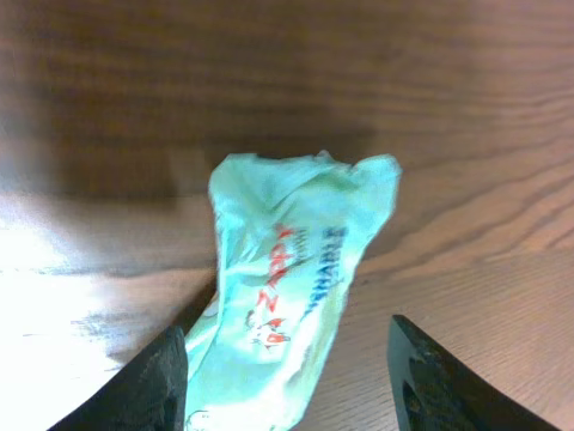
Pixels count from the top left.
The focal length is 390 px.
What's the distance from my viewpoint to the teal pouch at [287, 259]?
Approx. 127 mm.
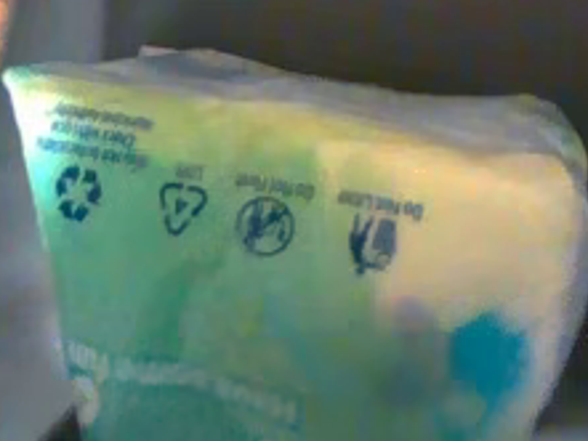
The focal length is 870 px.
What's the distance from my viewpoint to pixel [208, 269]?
Approx. 67 mm.
